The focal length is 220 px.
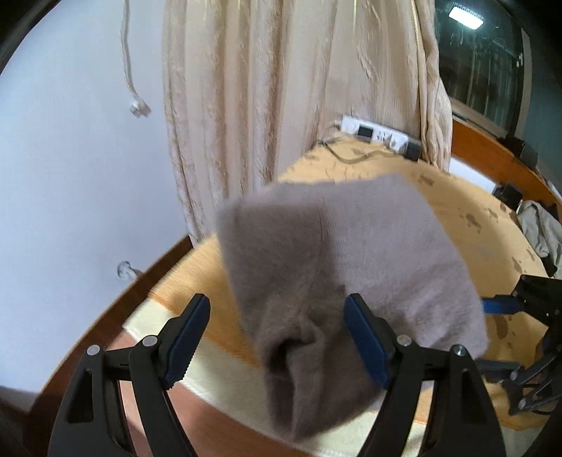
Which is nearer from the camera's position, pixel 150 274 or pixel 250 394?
pixel 250 394

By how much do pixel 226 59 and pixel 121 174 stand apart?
51.8 cm

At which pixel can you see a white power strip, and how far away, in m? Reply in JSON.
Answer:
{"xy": [379, 135], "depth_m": 0.497}

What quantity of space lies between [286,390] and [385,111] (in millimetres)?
629

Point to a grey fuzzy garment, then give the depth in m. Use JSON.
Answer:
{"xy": [351, 246], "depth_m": 0.149}

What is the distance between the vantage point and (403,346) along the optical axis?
63 millimetres

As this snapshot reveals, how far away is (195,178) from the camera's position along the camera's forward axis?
777mm

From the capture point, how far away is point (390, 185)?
0.694 feet

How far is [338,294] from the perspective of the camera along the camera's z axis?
12.5 cm

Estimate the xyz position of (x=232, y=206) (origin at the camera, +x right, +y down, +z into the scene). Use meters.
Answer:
(-0.036, -0.027, 0.171)

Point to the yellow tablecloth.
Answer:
[474, 217]

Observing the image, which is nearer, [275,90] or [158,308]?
[158,308]

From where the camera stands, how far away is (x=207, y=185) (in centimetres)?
78.2

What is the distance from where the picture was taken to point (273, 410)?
0.290ft

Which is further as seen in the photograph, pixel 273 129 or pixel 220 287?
pixel 273 129

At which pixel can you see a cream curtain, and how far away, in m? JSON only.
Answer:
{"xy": [281, 105], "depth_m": 0.508}

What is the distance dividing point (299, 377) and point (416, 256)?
0.127m

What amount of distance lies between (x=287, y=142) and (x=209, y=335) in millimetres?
568

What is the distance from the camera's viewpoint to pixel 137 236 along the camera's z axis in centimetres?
76.9

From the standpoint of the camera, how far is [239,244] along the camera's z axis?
0.148 m

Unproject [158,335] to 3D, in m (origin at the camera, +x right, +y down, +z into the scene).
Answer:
(-0.047, 0.038, 0.070)
